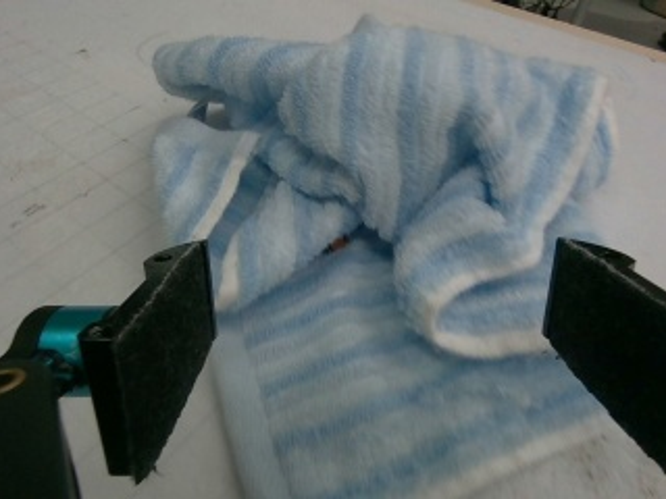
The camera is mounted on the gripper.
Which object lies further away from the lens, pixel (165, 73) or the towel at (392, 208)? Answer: pixel (165, 73)
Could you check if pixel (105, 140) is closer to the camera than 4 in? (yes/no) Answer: no
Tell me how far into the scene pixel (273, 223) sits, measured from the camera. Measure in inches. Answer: 6.4 in
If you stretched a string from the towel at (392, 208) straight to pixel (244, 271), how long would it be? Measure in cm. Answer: 5.5 cm
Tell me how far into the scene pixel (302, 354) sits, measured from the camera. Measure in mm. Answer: 153 mm
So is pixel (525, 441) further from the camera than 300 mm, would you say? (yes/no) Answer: no
